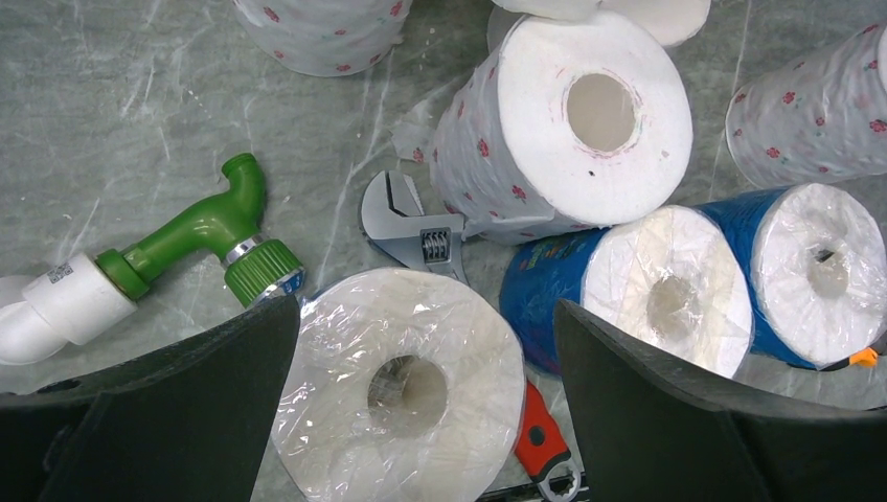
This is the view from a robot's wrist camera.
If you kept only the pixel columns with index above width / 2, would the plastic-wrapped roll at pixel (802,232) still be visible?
Yes
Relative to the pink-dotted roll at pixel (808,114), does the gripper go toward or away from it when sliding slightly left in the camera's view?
Away from
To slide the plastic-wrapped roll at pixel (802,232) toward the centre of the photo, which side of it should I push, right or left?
Right
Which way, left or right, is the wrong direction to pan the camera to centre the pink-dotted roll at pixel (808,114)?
Left
